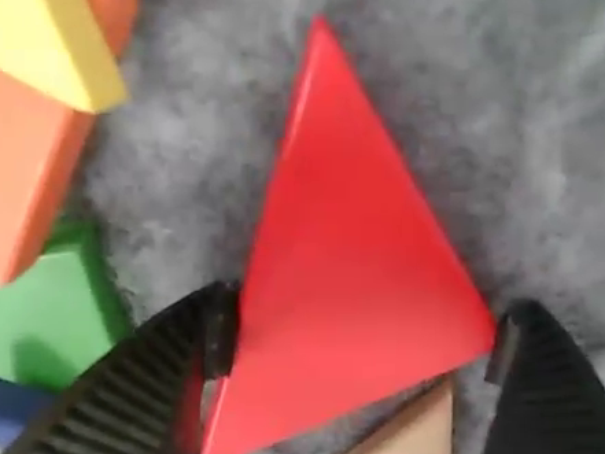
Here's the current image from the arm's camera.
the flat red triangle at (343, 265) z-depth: 10 cm
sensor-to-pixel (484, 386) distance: 13 cm
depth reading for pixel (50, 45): 7 cm
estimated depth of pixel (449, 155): 10 cm
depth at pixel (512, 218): 11 cm
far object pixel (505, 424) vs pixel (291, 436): Pixel (291, 436)
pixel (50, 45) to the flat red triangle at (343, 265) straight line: 6 cm
